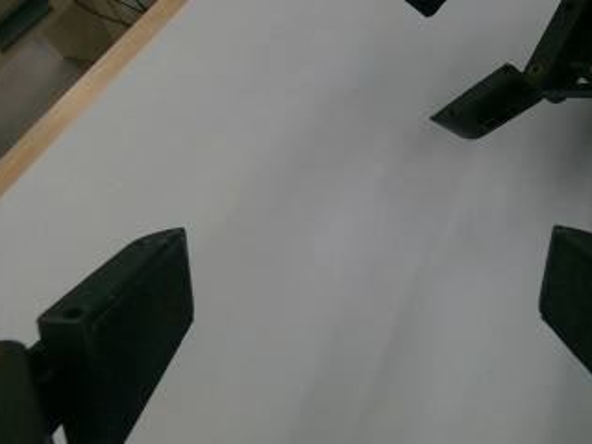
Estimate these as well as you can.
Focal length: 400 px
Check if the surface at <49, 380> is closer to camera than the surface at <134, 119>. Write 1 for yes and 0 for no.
1
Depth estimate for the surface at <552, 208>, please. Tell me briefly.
Estimated at 20.5 centimeters.
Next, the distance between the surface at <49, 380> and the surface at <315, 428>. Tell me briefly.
They're about 15.0 centimeters apart.
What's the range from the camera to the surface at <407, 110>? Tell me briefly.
It's about 27.2 centimeters away.
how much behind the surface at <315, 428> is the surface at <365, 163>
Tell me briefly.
7.2 centimeters, approximately.
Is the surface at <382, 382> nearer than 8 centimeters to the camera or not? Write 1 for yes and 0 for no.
0
